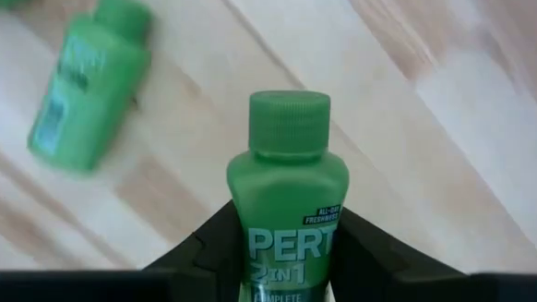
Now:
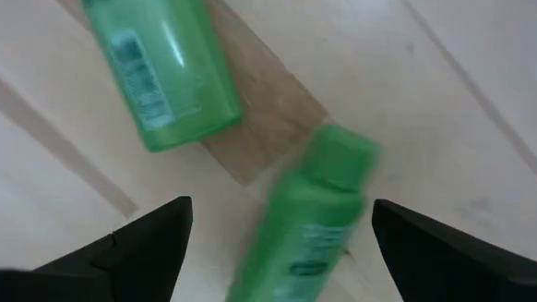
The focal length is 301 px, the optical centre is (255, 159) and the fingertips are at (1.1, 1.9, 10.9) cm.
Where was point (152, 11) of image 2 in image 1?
out of view
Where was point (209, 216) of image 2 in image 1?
[28, 80]
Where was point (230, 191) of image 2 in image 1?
[43, 59]
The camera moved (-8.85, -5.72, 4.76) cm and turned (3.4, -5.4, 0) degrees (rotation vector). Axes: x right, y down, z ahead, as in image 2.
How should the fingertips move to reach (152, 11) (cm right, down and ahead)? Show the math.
Match in image 1: out of view, so can't triangulate
Depth by eye ≈ 8.9 cm
Right of the camera = (x − centre x) × depth / focal length = (152 − 255) × 8.9 / 301 = -3.0 cm
Down from the camera = (y − centre y) × depth / focal length = (11 − 159) × 8.9 / 301 = -4.4 cm
Offset = (right, down, depth) − fingertips = (-3.0, -4.4, 8.9) − (1.1, 1.9, 10.9) = (-4.1, -6.3, -2.0) cm
Between the fingers? no
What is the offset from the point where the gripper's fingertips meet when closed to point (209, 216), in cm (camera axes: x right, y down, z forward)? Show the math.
Match in image 1: (28, 80)
Lens distortion: small
Without the rotation = (28, 80) rotated by (-3.4, 5.4, 0) degrees = (72, 103)
Parallax in x = 72 − 209 = -137 px
Pixels from centre = 72 − 255 = -183 px
Depth = (focal length × move right − pixels from centre × move ahead) / parallax = (301 × (-8.85) − (-183) × 4.76) / (-137) = (-2663.85 − (-871.08)) / (-137) = -1792.77 / (-137) = 13.1 cm
Right of the camera = (x − centre x) × depth / focal length = (209 − 255) × 13.1 / 301 = -2.0 cm
Down from the camera = (y − centre y) × depth / focal length = (216 − 159) × 13.1 / 301 = 2.5 cm
Offset = (right, down, depth) − fingertips = (-2.0, 2.5, 13.1) − (1.1, 1.9, 10.9) = (-3.1, 0.6, 2.2) cm
Between the fingers? no
